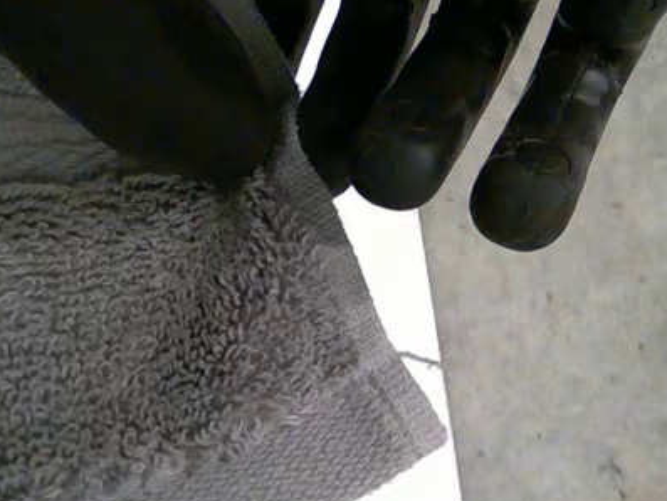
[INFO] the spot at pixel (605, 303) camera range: 456 millimetres
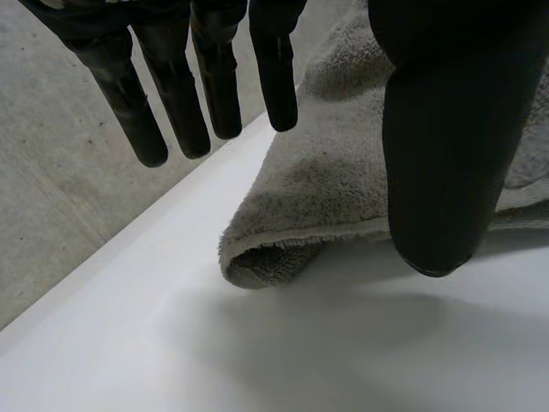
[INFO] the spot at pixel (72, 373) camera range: 308 millimetres
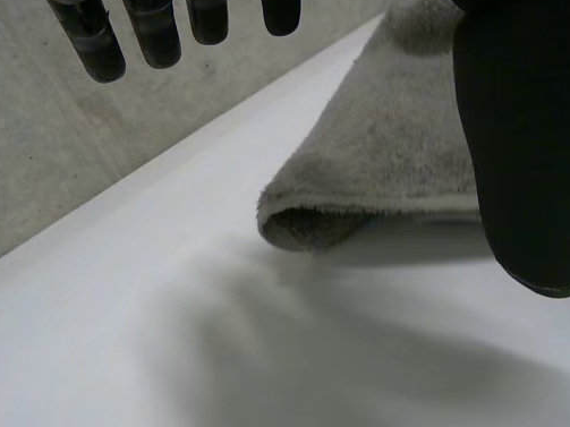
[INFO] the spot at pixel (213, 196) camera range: 475 millimetres
